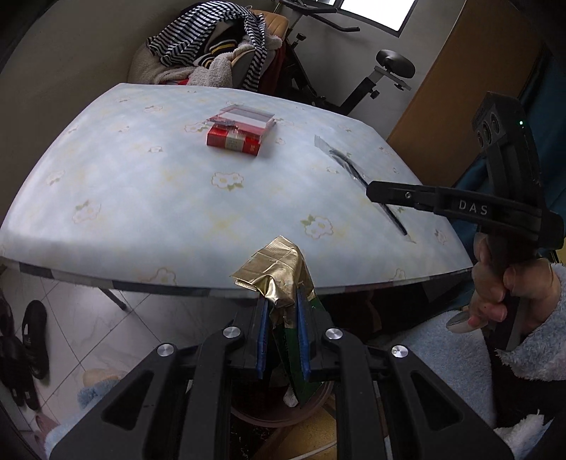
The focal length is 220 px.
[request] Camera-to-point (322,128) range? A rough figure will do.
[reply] about 49 cm
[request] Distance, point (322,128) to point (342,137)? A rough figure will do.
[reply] about 6 cm
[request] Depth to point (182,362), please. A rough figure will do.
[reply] about 6 cm
